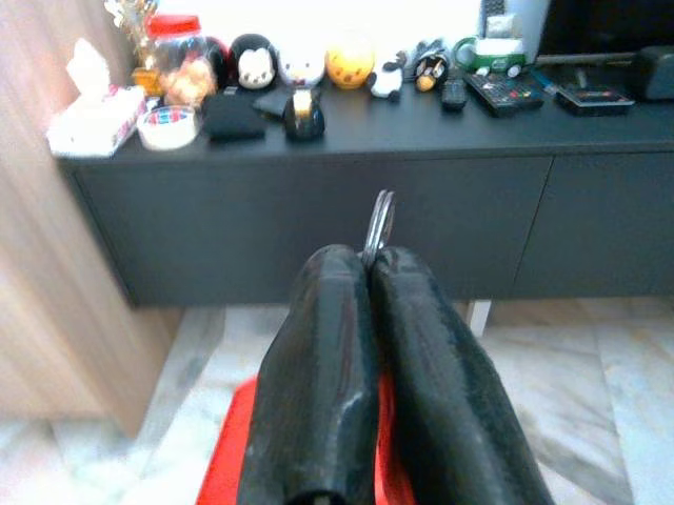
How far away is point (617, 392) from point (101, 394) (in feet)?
3.49

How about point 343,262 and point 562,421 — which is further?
point 562,421

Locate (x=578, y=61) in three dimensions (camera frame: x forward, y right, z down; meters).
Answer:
(0.846, 0.484, -0.365)

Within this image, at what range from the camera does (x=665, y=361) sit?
3.223 ft

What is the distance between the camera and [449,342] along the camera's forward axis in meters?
0.06

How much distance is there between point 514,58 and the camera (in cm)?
91.1

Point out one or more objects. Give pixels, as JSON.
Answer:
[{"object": "thin metal key ring", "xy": [379, 222]}, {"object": "low black cabinet", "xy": [315, 188]}]

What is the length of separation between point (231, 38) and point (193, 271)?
1.760 feet

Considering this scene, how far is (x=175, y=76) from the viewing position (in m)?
0.81

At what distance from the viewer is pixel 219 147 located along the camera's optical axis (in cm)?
69.8

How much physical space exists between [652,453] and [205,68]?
45.45 inches

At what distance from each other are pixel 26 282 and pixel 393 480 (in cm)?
72.1

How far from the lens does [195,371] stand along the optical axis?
1.03 m

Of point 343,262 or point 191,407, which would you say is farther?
point 191,407

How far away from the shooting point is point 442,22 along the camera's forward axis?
94.2cm

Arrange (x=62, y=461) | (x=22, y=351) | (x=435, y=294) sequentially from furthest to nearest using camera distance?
1. (x=62, y=461)
2. (x=22, y=351)
3. (x=435, y=294)

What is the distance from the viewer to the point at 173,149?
0.70 metres

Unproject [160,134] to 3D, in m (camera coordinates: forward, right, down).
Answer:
(0.693, -0.283, -0.180)
